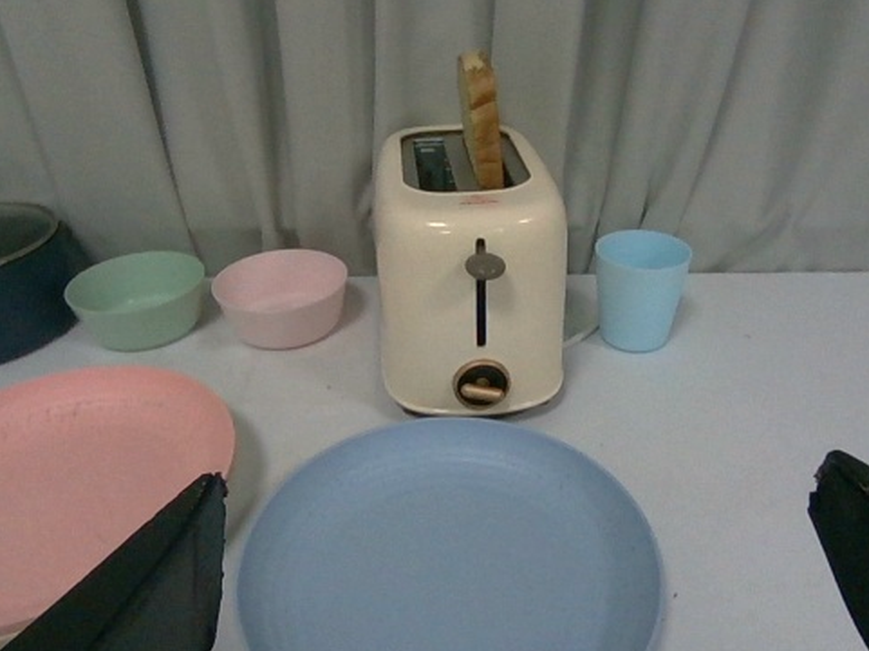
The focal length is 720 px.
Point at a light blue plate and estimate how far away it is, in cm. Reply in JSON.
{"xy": [448, 581], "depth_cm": 39.8}
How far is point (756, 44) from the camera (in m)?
0.58
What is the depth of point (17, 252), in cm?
58.6
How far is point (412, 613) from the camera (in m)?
0.38
